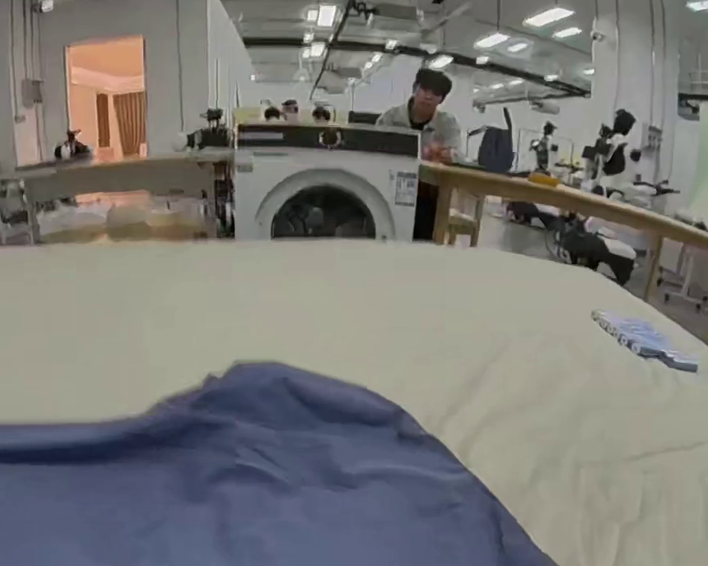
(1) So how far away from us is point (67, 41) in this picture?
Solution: 16.9 feet from the camera.
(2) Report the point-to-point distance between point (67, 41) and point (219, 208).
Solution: 18.2 feet
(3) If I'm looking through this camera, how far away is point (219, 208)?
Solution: Approximately 5.9 feet.
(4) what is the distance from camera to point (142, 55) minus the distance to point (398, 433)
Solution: Point (142, 55) is farther by 16.9 feet.
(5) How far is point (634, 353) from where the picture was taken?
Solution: 2.1 feet.
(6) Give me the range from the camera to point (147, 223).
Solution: Around 6.3 feet.
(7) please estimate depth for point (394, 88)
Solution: Roughly 25.6 feet from the viewpoint.
